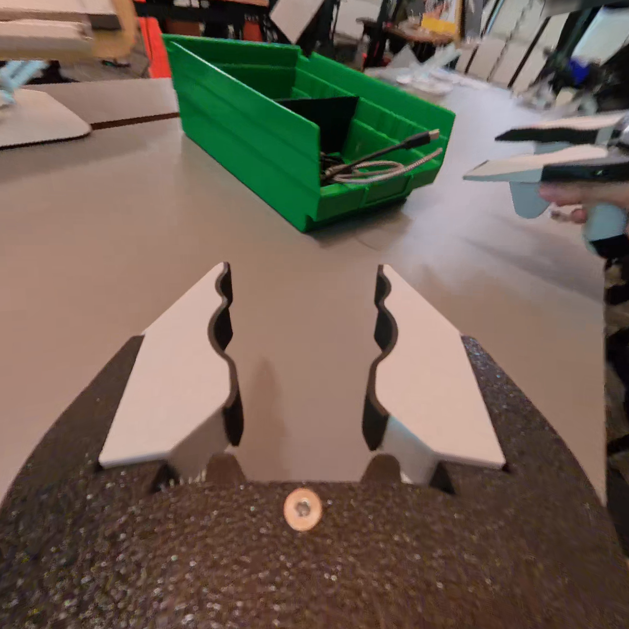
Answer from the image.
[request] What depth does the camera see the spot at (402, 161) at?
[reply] ~39.1 cm
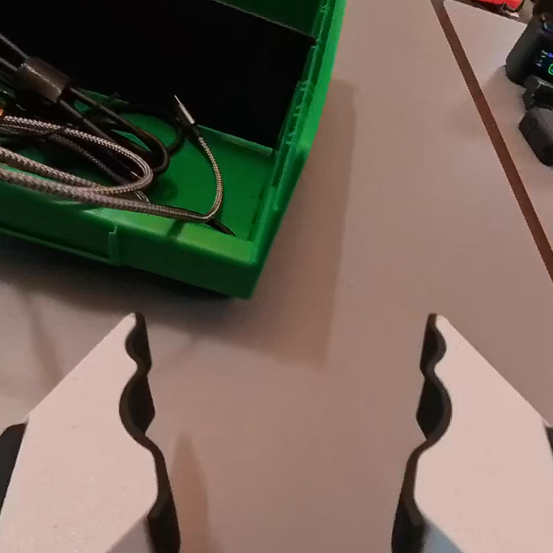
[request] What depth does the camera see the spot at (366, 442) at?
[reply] ~20.9 cm
